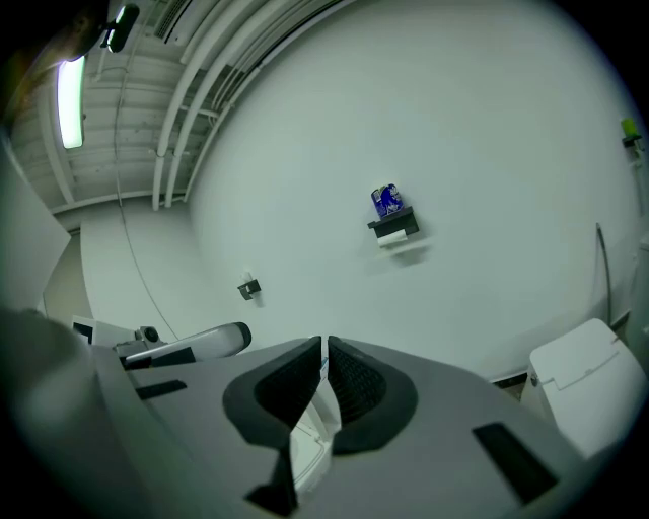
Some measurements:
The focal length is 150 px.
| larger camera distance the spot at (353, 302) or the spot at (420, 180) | the spot at (353, 302) |
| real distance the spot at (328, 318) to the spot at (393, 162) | 0.86 meters |
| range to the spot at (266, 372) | 0.06 meters |
